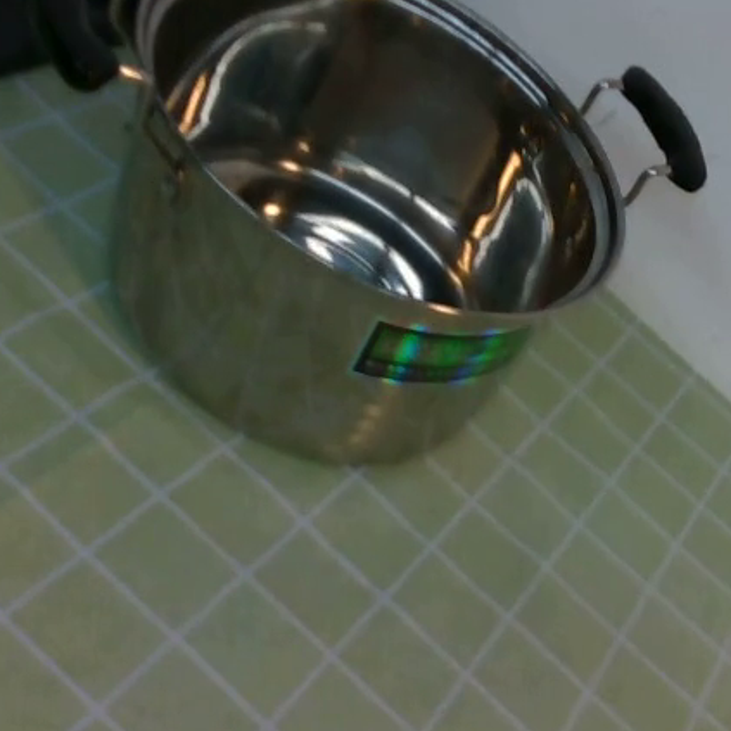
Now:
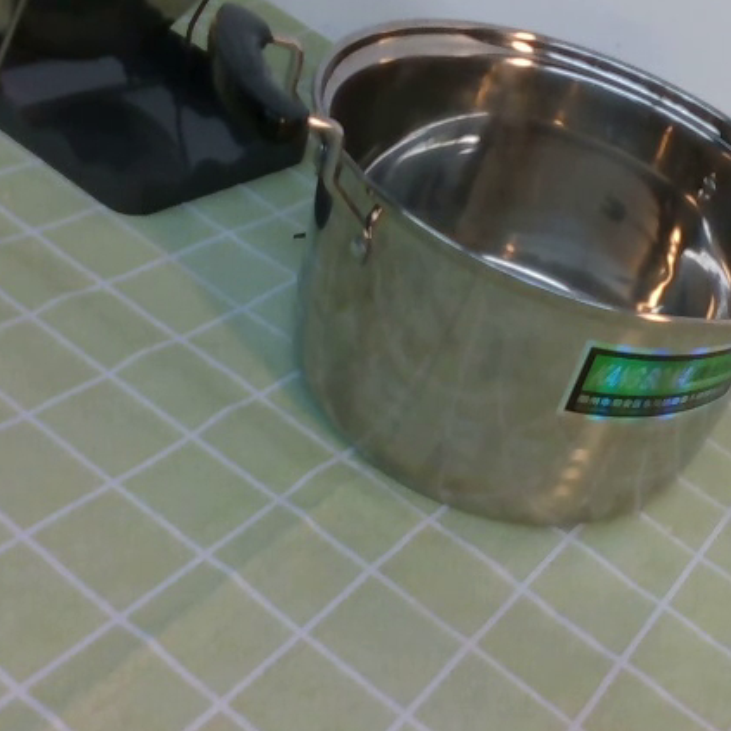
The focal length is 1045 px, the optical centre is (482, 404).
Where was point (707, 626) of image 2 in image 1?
[467, 566]
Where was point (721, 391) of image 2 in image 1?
[502, 363]
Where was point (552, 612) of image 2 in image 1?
[327, 546]
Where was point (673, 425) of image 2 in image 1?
[457, 388]
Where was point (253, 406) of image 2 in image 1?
[61, 315]
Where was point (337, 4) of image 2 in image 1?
out of view
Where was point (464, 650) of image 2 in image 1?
[239, 579]
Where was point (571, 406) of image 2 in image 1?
[359, 369]
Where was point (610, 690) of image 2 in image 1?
[369, 621]
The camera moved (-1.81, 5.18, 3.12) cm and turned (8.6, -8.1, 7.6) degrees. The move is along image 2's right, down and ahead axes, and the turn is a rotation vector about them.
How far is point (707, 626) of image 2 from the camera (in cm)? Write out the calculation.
Match in image 1: (467, 566)
Lens distortion: small
Without the rotation = (467, 566) rotated by (-8.6, 8.1, -7.6) degrees = (651, 724)
Disparity in y = 724 − 626 = 98 px
Pixels from centre = 724 − 404 = 320 px
Depth = (focal length × move down − pixels from centre × move ahead) ÷ disparity = (1045 × 5.18 − 320 × 3.12) ÷ 98 = (5413.1 − 998.4) ÷ 98 = 4414.7 ÷ 98 = 45.0 cm
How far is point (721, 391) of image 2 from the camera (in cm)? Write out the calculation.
Match in image 1: (502, 363)
Lens distortion: small
Without the rotation = (502, 363) rotated by (-8.6, 8.1, -7.6) degrees = (656, 508)
Disparity in y = 508 − 391 = 117 px
Pixels from centre = 508 − 404 = 104 px
Depth = (focal length × move down − pixels from centre × move ahead) ÷ disparity = (1045 × 5.18 − 104 × 3.12) ÷ 117 = (5413.1 − 324.48) ÷ 117 = 5088.62 ÷ 117 = 43.5 cm
